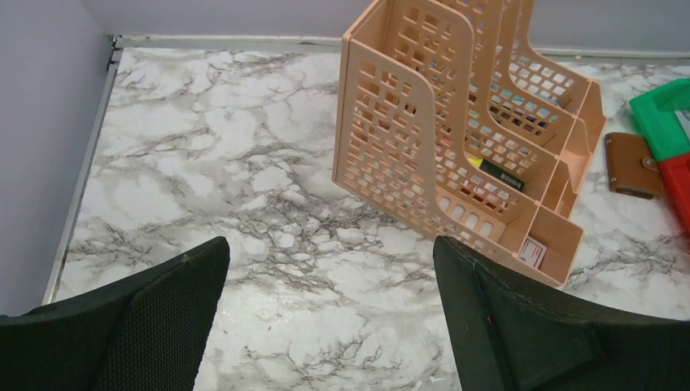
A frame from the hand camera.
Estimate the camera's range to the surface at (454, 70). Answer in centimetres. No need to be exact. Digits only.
36

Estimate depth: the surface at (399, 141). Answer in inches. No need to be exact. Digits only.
14

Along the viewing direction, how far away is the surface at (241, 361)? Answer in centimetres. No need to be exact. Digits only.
44

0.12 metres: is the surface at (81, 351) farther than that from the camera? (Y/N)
N

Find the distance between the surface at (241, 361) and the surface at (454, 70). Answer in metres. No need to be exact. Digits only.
0.42

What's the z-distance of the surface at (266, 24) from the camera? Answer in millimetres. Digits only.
606

